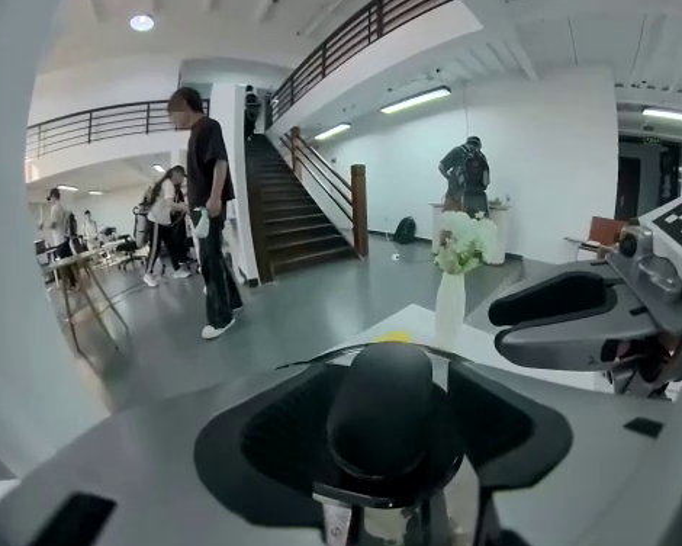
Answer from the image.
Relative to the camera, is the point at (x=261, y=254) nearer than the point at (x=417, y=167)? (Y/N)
Y
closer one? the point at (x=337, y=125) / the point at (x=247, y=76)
The point at (x=337, y=125), by the look of it.
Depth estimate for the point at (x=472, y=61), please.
Approximately 5.5 feet.
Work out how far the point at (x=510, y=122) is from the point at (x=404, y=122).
That's roughly 6.0 feet.
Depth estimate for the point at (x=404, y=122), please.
10.5 feet from the camera.
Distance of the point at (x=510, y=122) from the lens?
It's roughly 6.2 feet from the lens.
